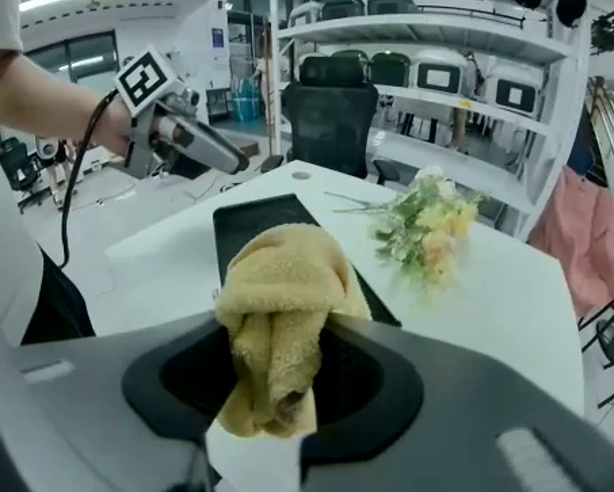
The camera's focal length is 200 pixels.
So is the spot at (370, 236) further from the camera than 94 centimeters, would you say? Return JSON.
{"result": false}
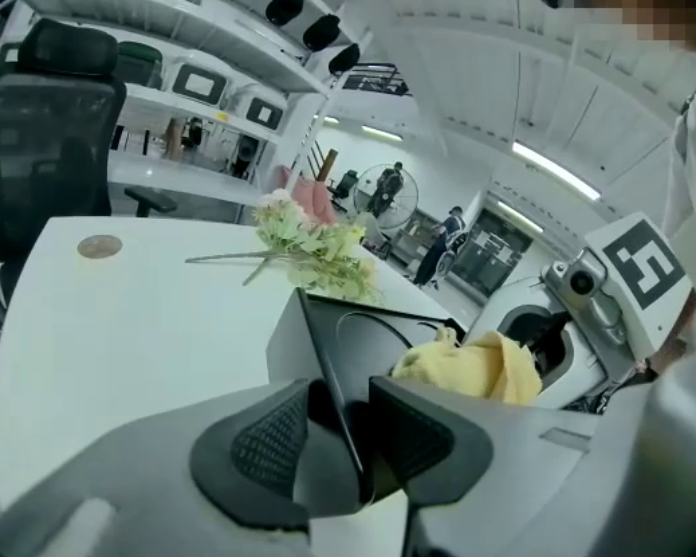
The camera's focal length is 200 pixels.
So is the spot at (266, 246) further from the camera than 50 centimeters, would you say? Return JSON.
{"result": false}
